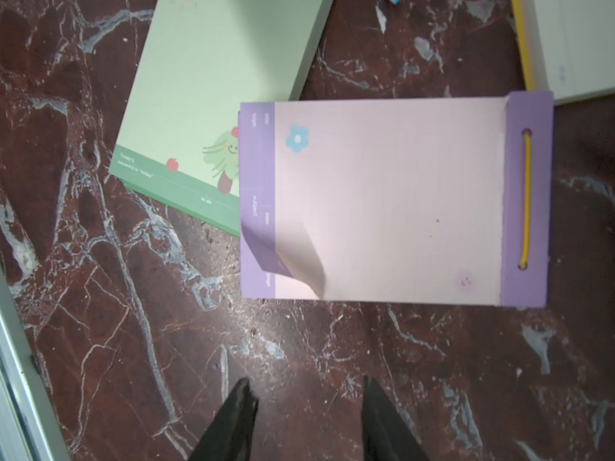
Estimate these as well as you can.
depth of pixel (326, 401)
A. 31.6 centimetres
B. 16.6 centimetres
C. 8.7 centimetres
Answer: B
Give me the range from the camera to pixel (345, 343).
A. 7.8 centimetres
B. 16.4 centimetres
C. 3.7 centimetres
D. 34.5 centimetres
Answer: B
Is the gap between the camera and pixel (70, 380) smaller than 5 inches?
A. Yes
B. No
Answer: B
